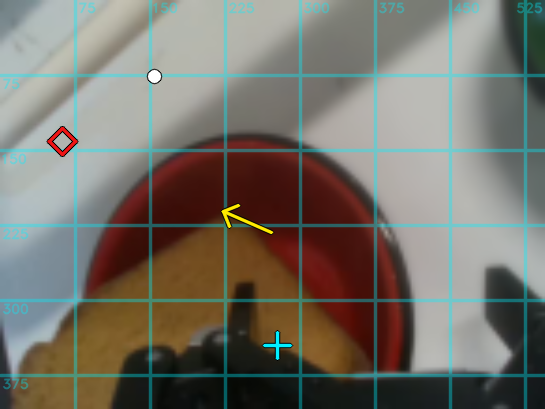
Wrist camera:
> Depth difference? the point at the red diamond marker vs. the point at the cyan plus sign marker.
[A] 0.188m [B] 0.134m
B
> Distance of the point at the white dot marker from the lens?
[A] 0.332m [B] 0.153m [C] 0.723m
A
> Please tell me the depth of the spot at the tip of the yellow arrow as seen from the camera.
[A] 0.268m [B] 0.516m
A
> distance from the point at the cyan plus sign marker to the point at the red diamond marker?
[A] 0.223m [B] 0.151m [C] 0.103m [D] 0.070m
A
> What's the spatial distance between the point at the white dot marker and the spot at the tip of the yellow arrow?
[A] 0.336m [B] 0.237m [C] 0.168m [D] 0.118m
D
